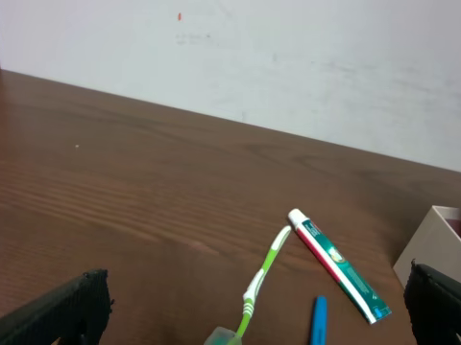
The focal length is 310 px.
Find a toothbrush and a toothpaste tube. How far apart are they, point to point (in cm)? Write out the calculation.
Toothbrush: pixel (251, 295), depth ≈ 27.7 cm
Toothpaste tube: pixel (375, 310), depth ≈ 28.9 cm
Gap across the image ≈ 11.7 cm
Depth gap = 28.9 − 27.7 = 1.2 cm
Distance = √(gap across the image² + depth gap²) = √(11.7² + 1.2²) = 11.8 cm
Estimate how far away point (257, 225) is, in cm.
37.2
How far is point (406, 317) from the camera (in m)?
0.30
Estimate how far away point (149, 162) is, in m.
0.44
